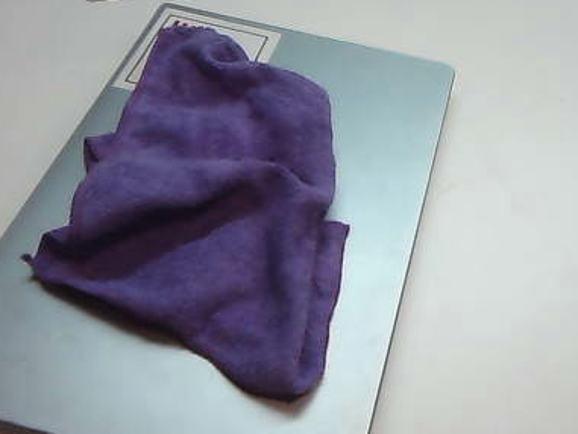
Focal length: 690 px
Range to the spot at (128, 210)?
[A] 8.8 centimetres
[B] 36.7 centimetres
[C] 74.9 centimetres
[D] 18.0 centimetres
[B]
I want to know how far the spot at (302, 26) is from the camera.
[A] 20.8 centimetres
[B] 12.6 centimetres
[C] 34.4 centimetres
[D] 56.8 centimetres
[D]
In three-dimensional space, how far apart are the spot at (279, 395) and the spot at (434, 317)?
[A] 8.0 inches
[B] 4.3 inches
[B]
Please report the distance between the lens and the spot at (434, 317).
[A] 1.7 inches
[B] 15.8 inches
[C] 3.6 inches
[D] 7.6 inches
[B]
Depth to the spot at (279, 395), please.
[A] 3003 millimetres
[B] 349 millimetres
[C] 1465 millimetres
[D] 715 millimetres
[B]
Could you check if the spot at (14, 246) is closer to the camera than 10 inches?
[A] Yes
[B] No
[B]
